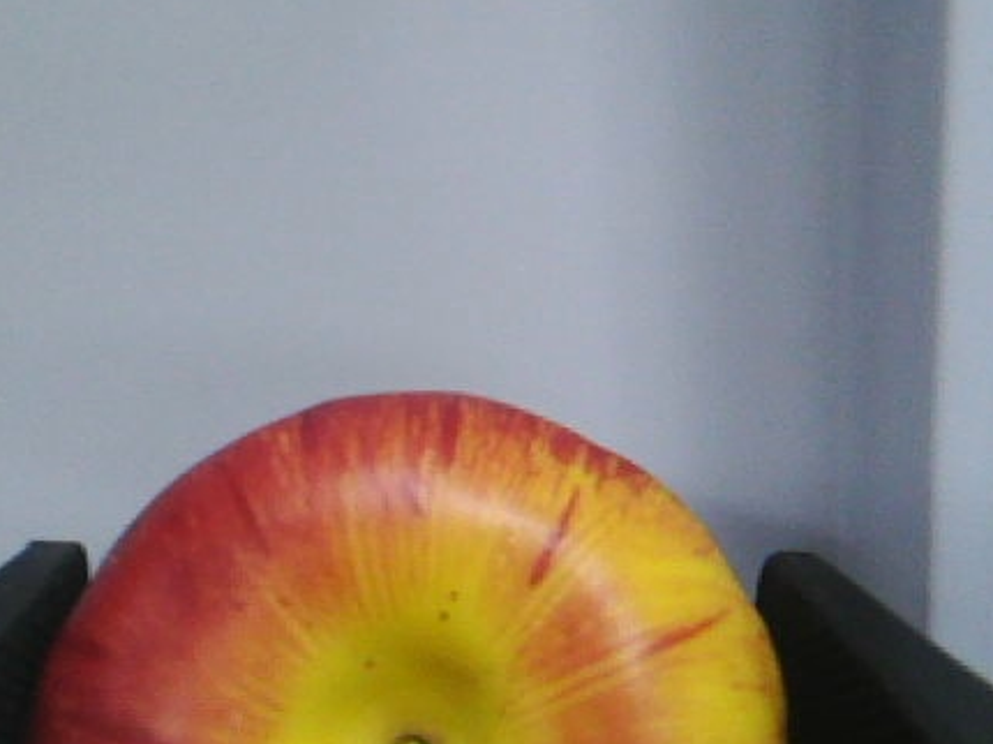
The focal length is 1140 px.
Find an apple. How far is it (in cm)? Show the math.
Pixel: (414, 671)
Edges: (49, 664), (774, 664)
Size in pixels = 774 - 49 = 725 px
True size ~ 6.1 cm
Distance = focal length * true size / size in pixels = 1140 * 6.1 / 725 = 9.6 cm
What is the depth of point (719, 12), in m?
0.155
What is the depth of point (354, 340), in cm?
17.8
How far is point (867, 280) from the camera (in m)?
0.160
